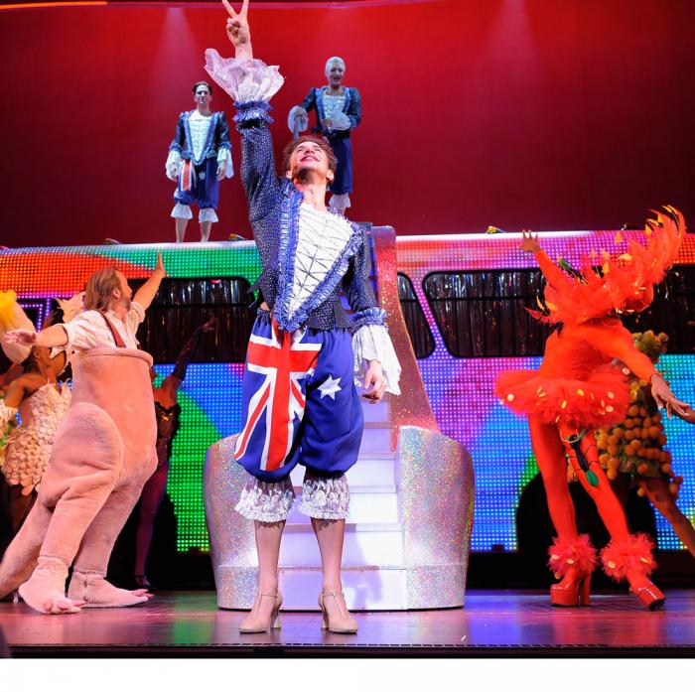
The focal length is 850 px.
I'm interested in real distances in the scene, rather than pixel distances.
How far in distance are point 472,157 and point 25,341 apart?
693 cm

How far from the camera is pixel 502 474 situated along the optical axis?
559 cm

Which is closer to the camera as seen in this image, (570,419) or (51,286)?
(570,419)

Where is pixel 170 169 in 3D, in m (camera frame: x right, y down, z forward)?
(-1.52, -1.52, 7.36)

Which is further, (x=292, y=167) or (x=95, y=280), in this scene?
(x=95, y=280)

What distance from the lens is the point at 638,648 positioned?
234 centimetres

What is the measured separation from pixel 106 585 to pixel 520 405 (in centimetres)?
220

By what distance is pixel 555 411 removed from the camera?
4047 millimetres

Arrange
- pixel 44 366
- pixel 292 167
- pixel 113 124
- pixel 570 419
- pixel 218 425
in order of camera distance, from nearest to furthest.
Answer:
1. pixel 292 167
2. pixel 570 419
3. pixel 44 366
4. pixel 218 425
5. pixel 113 124

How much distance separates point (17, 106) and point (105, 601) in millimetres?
7167

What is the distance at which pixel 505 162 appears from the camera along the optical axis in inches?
371

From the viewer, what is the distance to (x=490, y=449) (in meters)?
5.64

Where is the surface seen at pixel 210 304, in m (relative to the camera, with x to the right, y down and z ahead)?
(-0.97, -0.29, 6.05)

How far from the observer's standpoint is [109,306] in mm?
4117

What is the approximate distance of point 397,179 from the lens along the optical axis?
952 centimetres

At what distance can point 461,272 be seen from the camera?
6008mm

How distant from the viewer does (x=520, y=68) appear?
31.3 feet

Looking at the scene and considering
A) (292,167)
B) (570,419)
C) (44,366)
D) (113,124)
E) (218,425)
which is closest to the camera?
(292,167)

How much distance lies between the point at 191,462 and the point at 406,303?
1830mm

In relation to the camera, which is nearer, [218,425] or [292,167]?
[292,167]

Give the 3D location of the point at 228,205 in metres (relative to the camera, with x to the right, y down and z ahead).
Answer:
(-1.33, -1.58, 9.59)

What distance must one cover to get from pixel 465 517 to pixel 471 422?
172 cm

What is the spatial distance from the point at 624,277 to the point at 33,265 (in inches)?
163
